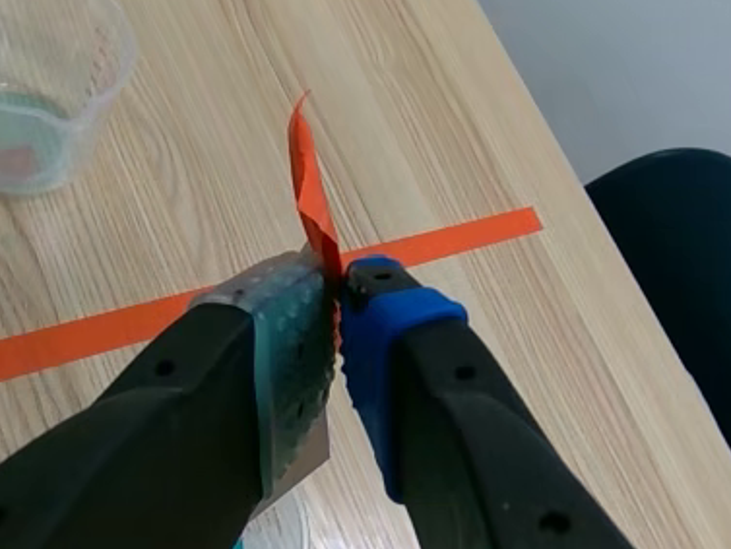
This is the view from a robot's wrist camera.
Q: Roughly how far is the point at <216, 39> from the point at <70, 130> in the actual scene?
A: 18.8 cm
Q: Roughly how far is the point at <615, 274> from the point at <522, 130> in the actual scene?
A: 13.1 cm
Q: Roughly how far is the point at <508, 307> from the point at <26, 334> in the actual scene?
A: 28.8 cm
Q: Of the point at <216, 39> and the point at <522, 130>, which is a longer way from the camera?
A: the point at <522, 130>
